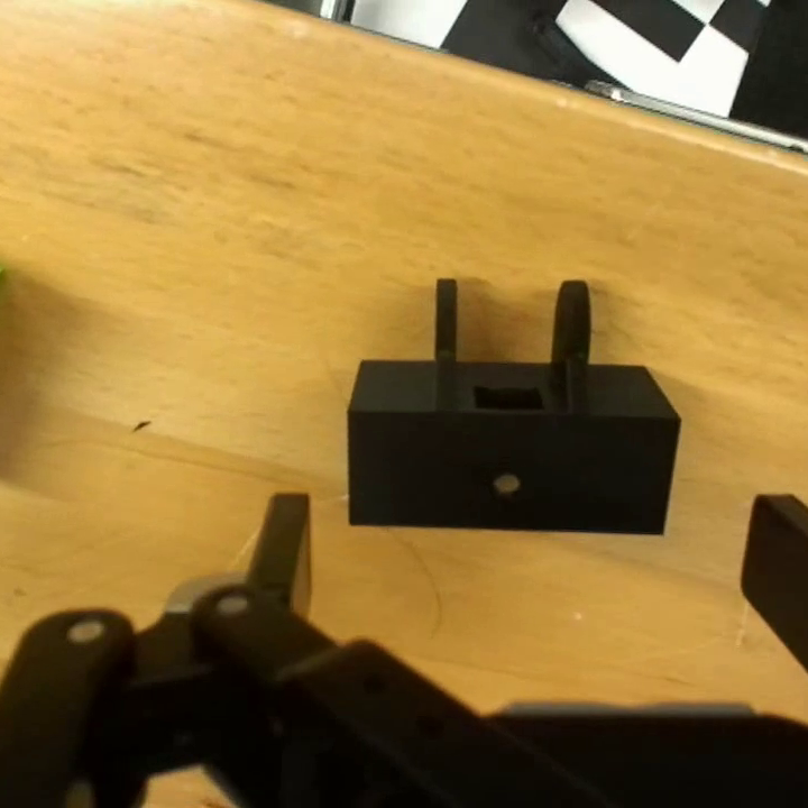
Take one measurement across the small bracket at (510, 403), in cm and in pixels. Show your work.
Physical size ≈ 7.5 cm
Opposite edges: (352, 399), (672, 409)
Size in the image = √((672 - 352)² + (409 - 399)²) = 320 px
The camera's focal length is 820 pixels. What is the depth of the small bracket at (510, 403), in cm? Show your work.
Depth = focal length × physical size / size in the image = 820 × 7.5 / 320 = 19.2 cm
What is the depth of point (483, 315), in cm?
21.5
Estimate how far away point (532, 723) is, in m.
0.10
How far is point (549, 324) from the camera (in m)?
0.21
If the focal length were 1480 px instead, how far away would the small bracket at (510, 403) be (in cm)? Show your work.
Depth = focal length × physical size / size in the image = 1480 × 7.5 / 320 = 34.7 cm
